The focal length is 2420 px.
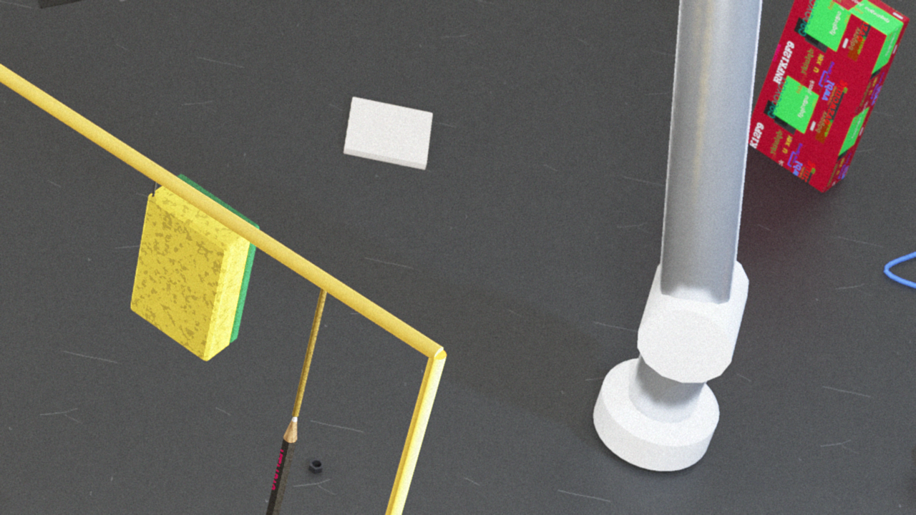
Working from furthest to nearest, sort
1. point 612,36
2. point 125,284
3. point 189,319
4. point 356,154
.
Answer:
point 612,36
point 356,154
point 125,284
point 189,319

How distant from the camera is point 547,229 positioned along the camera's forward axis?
6.387 ft

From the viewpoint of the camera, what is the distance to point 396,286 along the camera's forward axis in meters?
1.862

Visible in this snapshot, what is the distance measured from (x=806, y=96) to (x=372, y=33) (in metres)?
0.376

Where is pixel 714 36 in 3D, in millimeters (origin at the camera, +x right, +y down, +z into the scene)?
(163, -141, 1541)

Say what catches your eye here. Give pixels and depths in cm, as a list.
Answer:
- box (824, 85): 200.3 cm
- tile (388, 133): 198.6 cm

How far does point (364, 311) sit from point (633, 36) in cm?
101.2

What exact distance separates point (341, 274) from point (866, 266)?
447 millimetres

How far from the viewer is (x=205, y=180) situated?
6.254ft

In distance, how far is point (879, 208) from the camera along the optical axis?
2.055 m

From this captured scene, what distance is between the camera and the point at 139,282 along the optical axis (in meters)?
1.294

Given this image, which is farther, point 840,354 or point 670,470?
point 840,354

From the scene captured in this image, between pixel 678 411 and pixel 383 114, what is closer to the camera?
pixel 678 411

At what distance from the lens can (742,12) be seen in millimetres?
1532

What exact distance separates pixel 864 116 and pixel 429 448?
0.520 metres

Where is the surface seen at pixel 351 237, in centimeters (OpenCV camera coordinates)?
(-8.3, -1.5, 189.2)

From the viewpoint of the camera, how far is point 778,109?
2045 millimetres

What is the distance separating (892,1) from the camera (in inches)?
90.21
